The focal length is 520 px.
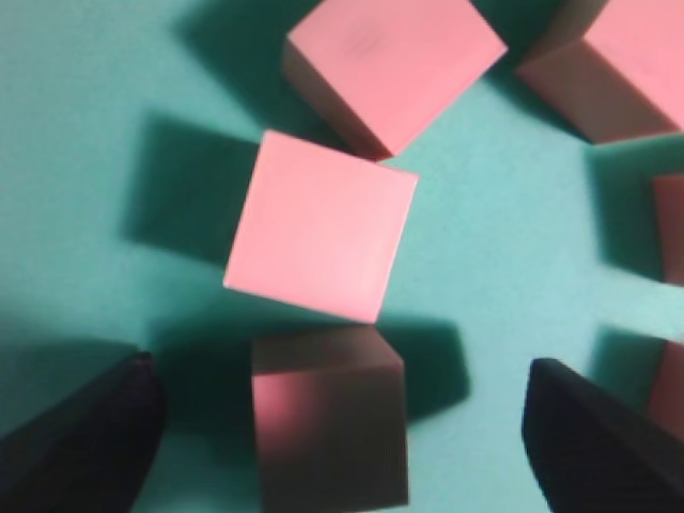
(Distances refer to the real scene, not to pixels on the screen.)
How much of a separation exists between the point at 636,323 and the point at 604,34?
7.8 cm

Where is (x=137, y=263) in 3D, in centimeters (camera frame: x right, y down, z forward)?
(-4.7, 0.6, 11.9)

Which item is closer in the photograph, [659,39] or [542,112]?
[659,39]

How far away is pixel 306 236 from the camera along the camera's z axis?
95 mm

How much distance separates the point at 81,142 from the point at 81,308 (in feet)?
0.120

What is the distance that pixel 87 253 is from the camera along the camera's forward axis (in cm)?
11.7

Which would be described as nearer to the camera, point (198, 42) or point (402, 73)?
point (402, 73)

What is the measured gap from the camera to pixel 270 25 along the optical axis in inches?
4.68

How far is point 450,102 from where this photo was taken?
96 mm

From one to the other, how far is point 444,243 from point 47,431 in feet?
0.298

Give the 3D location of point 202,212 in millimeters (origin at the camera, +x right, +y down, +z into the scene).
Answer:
(-32, -6, 120)

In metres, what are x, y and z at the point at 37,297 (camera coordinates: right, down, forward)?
(-0.067, 0.013, 0.116)

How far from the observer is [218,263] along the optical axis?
0.400 feet

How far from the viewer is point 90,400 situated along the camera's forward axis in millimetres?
93

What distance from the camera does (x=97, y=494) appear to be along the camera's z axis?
0.068 meters

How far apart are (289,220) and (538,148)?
7.3 cm

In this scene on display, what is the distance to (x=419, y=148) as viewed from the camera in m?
0.128

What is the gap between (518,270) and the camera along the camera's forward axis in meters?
0.135

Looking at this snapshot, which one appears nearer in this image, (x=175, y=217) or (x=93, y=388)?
(x=93, y=388)

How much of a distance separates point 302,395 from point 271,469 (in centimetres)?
1.5

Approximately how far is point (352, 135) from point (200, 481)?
8.9 centimetres
